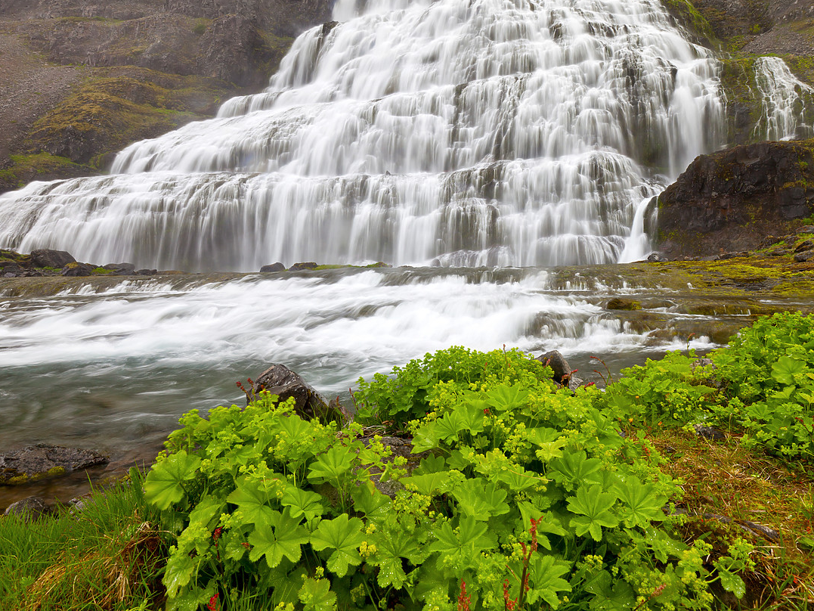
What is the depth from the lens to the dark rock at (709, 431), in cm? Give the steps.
Opposite edges: (694, 430), (725, 435)
True size parallel to the image plane ~ 21.6 cm
Size in pixels = sqrt((725 - 694)**2 + (435 - 430)**2) = 31 px
Focal length ~ 430 px
Distance from the camera = focal length * true size / size in pixels = 430 * 21.6 / 31 = 299.6 cm
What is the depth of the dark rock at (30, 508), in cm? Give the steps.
Opposite edges: (4, 514), (43, 500)
True size parallel to the image plane ~ 30.2 cm
Size in pixels = sqrt((43 - 4)**2 + (514 - 500)**2) = 41 px
Distance from the camera = focal length * true size / size in pixels = 430 * 30.2 / 41 = 316.7 cm
